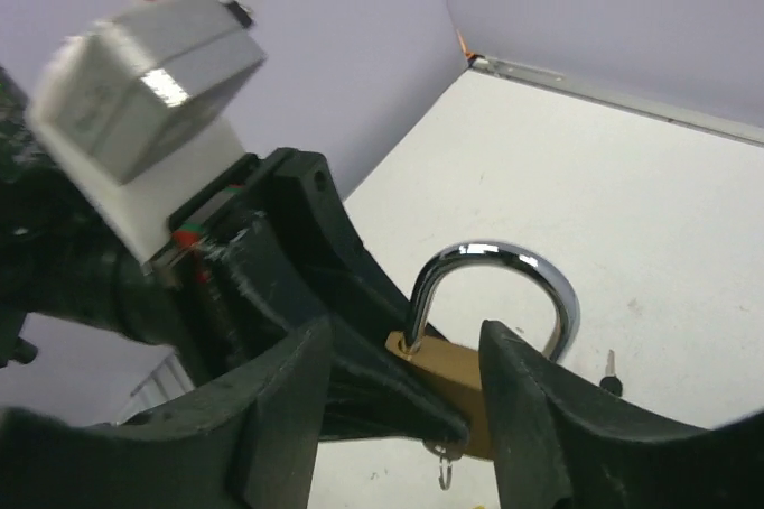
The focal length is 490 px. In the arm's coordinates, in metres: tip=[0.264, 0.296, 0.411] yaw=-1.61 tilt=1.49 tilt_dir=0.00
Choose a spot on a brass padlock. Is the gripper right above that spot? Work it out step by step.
Brass padlock: pixel (445, 361)
Going straight down, the gripper lands at: (447, 374)
Offset right in the image ≈ -0.001 m
Offset up in the image ≈ 0.006 m
Image right, in the arm's axes = (cos(yaw), sin(yaw)) = (cos(-1.61), sin(-1.61)) = (-0.039, -0.999)
Image up, in the arm's axes = (-sin(yaw), cos(yaw)) = (0.999, -0.039)
Move = offset right × image right + offset up × image up = -0.001 × (-0.039, -0.999) + 0.006 × (0.999, -0.039) = (0.006, 0.001) m
New position = tip + move = (0.264, 0.296) + (0.006, 0.001) = (0.270, 0.297) m
Distance to move = √(0.006² + 0.001²) = 0.006 m
Lined up (within 0.02 m)? 0.006 < 0.02, so yes
